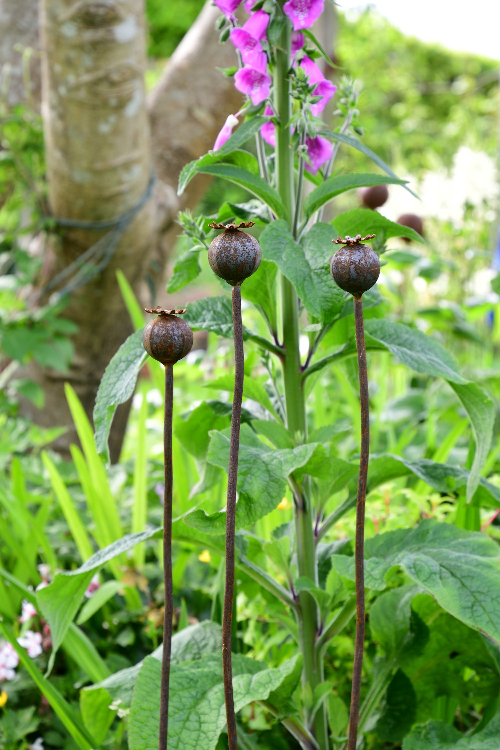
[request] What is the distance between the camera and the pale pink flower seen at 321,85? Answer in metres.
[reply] 0.951 metres
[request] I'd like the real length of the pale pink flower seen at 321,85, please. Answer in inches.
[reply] 2.1 inches
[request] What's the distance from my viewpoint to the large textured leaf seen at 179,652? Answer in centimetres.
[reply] 94.9 centimetres
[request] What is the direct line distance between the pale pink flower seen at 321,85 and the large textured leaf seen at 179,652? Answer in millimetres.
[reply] 614 millimetres
